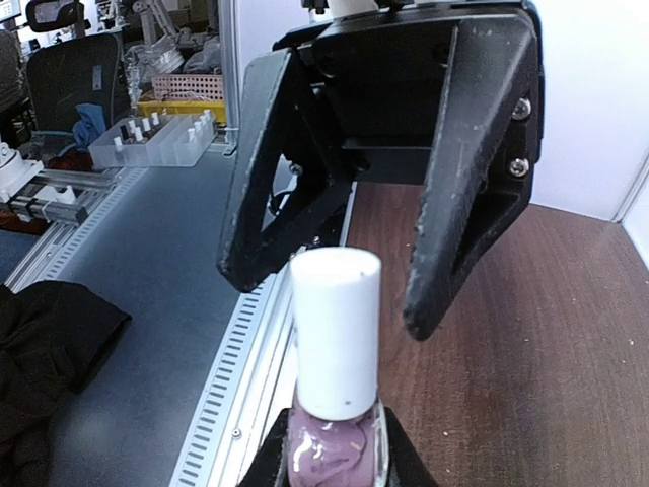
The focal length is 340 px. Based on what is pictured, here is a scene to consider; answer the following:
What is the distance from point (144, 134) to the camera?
28.55 inches

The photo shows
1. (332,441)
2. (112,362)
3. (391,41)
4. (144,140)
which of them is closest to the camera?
(332,441)

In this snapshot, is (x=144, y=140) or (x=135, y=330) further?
(x=144, y=140)

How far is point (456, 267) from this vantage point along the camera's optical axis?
0.074 m

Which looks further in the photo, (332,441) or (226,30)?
(226,30)

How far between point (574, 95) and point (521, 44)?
731mm

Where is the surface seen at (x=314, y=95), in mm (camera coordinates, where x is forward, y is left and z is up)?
(114, 5, 51)

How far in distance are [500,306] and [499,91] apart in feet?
1.602

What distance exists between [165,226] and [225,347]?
27.0 centimetres

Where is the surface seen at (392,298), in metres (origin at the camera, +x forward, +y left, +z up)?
(0.479, -0.091, -0.082)

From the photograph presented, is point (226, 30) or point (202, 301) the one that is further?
point (226, 30)

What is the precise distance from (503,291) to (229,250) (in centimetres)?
51.5

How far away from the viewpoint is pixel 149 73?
78.2cm

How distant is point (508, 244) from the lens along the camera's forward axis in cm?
57.9

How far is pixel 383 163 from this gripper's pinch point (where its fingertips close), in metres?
0.096

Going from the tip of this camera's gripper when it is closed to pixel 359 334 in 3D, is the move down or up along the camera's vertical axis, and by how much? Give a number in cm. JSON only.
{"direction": "up", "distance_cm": 3.9}

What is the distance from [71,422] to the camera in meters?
0.295

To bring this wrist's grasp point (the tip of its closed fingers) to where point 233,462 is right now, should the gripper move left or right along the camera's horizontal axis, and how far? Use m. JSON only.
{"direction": "left", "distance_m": 0.102}

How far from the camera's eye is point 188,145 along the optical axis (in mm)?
672

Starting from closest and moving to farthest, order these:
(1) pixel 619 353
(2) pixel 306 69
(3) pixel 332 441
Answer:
(3) pixel 332 441
(2) pixel 306 69
(1) pixel 619 353

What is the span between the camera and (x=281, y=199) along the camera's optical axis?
634 millimetres

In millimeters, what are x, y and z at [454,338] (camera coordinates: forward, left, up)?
(433, -170, -132)

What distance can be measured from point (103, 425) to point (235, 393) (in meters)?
0.172

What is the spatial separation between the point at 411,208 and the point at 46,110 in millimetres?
1448

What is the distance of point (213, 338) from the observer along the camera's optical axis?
1.356 ft

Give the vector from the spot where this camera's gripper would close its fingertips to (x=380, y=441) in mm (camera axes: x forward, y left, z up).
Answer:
(-29, -9, 13)

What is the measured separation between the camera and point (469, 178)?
0.201 feet
